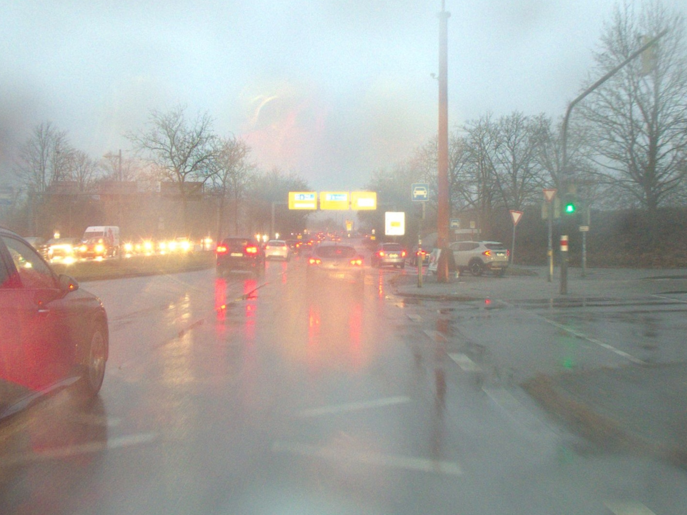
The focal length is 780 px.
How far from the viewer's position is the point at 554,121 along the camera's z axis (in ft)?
100.0

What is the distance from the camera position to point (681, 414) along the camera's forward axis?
6935mm

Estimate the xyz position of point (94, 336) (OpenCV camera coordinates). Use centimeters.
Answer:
(-230, 69, 723)

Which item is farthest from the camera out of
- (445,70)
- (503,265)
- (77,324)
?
(503,265)

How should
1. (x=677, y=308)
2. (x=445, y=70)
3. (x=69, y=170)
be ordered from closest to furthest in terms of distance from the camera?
(x=677, y=308) → (x=69, y=170) → (x=445, y=70)

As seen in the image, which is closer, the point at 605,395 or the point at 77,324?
the point at 77,324

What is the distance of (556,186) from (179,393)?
83.1ft

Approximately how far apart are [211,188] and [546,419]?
64448mm

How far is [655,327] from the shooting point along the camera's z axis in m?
6.59

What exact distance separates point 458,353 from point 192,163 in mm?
49826

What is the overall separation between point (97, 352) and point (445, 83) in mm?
25265

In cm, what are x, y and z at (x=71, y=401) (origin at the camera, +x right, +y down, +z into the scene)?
(-240, 121, 691)

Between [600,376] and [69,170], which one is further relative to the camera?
[69,170]

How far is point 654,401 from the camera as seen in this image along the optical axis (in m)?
7.43

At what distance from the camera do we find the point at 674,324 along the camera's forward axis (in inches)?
259

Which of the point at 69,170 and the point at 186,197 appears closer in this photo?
the point at 69,170

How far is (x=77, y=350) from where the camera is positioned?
7087mm

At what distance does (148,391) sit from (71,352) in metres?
1.17

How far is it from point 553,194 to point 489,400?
78.4ft

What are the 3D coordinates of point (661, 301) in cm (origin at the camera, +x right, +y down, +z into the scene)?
(268, 35, 659)

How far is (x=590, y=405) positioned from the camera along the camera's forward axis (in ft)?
23.4

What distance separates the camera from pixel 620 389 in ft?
26.6

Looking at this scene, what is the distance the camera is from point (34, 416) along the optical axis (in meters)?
6.09
